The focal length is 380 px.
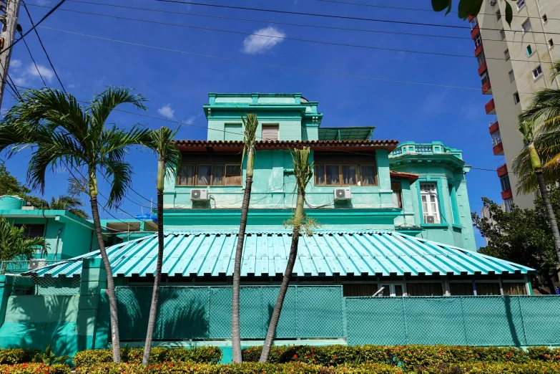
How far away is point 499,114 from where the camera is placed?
38312mm

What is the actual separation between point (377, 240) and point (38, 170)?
12.7 meters

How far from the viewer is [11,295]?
11.9 meters

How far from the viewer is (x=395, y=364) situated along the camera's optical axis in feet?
34.0

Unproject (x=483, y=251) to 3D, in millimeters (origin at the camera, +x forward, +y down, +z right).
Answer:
(23859, 4048, 12846)

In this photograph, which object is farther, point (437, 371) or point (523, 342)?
point (523, 342)

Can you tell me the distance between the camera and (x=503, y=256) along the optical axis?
72.5 ft

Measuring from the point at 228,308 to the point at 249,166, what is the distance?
5089 mm

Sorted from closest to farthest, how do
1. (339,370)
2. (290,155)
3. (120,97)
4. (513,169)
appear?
(339,370) → (120,97) → (513,169) → (290,155)

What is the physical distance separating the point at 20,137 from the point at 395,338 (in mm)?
12028

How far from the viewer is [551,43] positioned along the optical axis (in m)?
32.2

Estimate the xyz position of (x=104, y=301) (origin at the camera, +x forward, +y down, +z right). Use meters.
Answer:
(11.92, 3.60, -5.56)

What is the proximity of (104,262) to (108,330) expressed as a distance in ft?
12.1

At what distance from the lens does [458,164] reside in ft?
82.5

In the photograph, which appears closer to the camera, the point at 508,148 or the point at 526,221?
the point at 526,221

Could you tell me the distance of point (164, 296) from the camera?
12.2 m

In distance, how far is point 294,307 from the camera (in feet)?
39.9

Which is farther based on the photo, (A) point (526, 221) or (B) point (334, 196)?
(A) point (526, 221)

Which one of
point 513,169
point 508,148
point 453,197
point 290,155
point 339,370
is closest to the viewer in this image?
point 339,370

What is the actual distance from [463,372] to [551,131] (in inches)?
479

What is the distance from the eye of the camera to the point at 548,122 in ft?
49.9

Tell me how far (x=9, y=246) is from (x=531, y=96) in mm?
39890

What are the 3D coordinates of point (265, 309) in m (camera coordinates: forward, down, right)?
(12.14, 3.95, -0.46)
